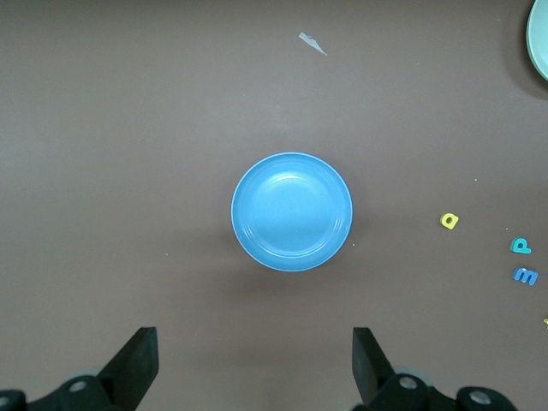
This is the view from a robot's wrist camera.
Depth estimate for the point at (272,289), please.
[a] 58.7 cm
[b] 105.5 cm
[a]
Estimate how far from the lens the point at (449,160) is.
[a] 228.5 cm
[b] 465.2 cm
[c] 112.3 cm
[d] 55.2 cm
[d]
Camera-to-point at (491,233) range?
[a] 56.6 cm
[b] 31.2 cm
[a]
Distance of the point at (449,160) relative to the point at (272,289)?
[a] 37.3 cm
[b] 61.5 cm
[a]
Depth to the point at (515,89), please.
[a] 100.1 cm
[b] 53.4 cm
[b]
